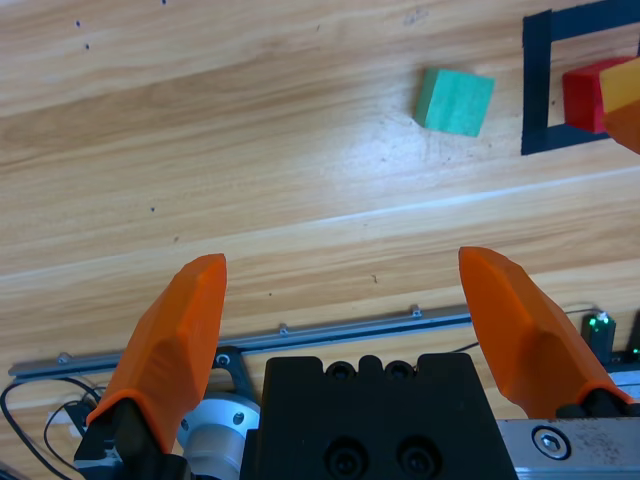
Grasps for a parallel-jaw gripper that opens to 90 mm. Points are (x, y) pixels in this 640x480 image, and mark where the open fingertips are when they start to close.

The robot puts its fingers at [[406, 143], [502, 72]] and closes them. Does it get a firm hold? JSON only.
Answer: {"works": true}

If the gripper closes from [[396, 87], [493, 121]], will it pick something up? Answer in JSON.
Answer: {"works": true}

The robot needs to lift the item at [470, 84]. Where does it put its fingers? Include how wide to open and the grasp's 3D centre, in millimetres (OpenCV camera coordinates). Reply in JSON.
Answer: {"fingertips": [[426, 47], [472, 144]], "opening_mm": 83, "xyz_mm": [100, -111, 299]}

